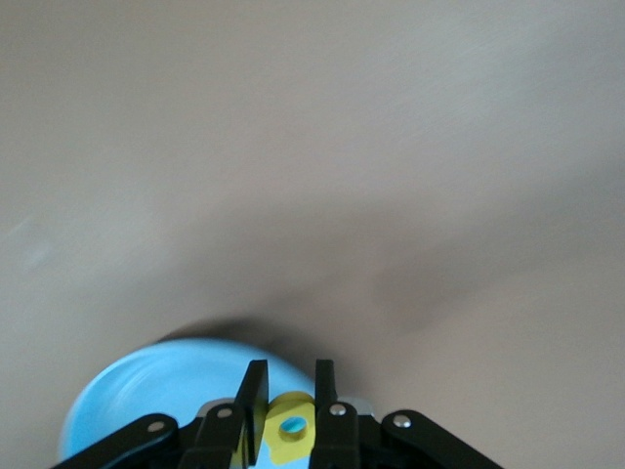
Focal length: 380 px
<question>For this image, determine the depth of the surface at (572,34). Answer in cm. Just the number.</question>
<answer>19.7</answer>
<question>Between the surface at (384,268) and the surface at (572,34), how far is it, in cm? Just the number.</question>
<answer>15.9</answer>
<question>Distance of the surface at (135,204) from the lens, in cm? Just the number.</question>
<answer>23.8</answer>
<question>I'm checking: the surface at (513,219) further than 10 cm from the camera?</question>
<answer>Yes</answer>
